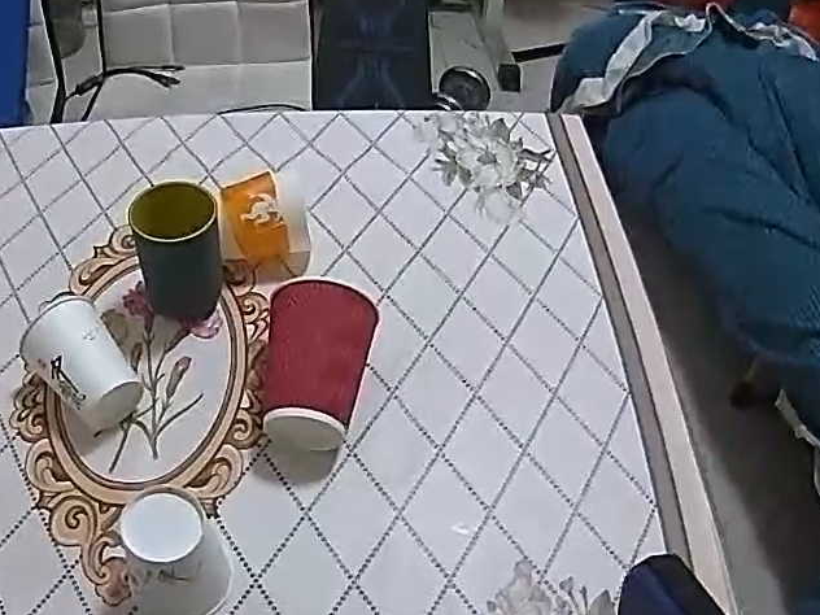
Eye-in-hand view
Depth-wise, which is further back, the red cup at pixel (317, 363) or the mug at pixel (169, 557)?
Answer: red cup
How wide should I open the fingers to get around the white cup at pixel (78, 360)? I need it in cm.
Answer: 6.4
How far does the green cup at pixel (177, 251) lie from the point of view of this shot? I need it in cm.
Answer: 60.8
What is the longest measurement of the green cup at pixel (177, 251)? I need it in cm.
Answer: 12.3
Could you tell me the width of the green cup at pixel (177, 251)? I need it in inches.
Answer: 2.6
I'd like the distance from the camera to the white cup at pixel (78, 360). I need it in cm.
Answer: 58.6
